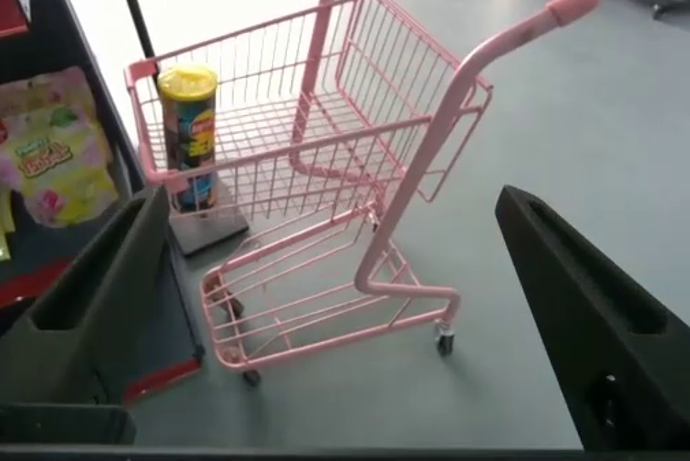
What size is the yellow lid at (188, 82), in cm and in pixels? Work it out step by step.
True size ~ 6.8 cm
Opposite edges: (157, 82), (216, 82)
Size in pixels = 216 - 157 = 59 px
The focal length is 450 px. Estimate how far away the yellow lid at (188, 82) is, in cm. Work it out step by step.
Depth = focal length * true size / size in pixels = 450 * 6.8 / 59 = 51.9 cm
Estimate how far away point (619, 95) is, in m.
1.858
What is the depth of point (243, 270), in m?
1.319
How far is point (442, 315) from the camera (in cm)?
110.4
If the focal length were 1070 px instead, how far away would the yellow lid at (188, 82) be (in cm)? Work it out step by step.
Depth = focal length * true size / size in pixels = 1070 * 6.8 / 59 = 123.3 cm
